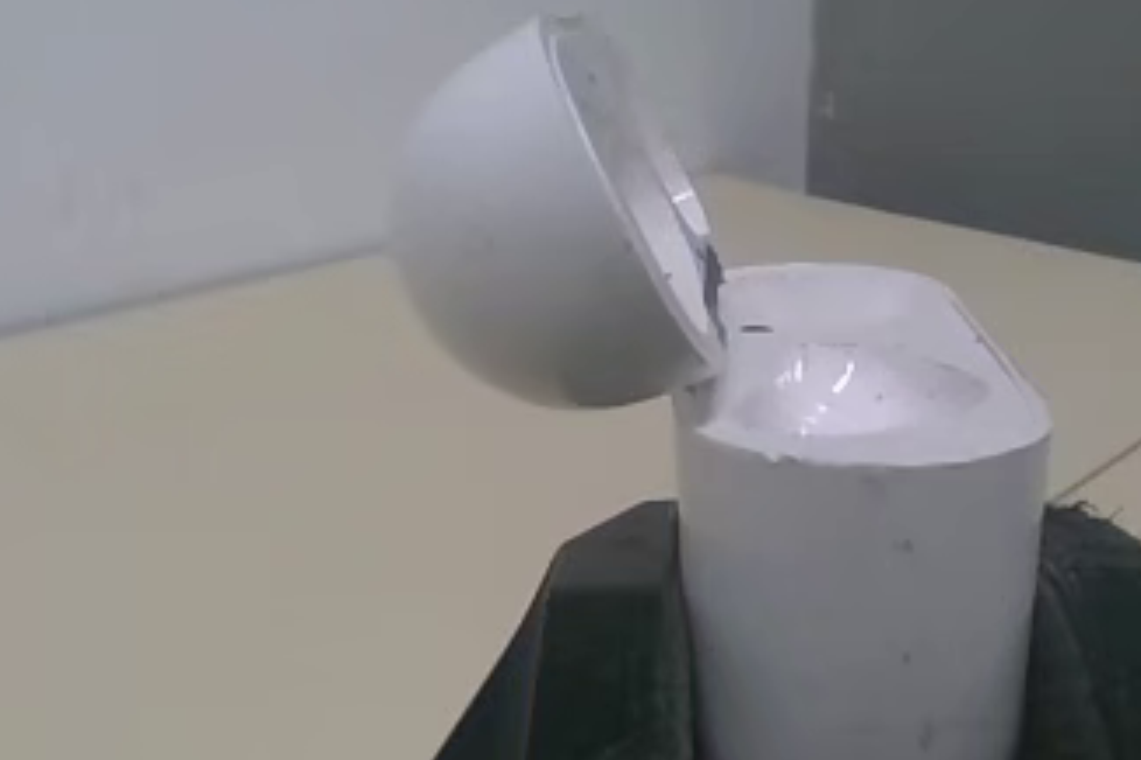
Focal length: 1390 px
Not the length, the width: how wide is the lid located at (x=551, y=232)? 17 millimeters, roughly.
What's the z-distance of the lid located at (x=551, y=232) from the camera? Around 69 millimeters.
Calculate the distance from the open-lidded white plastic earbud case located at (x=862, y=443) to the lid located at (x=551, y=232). Just about 19 millimeters.
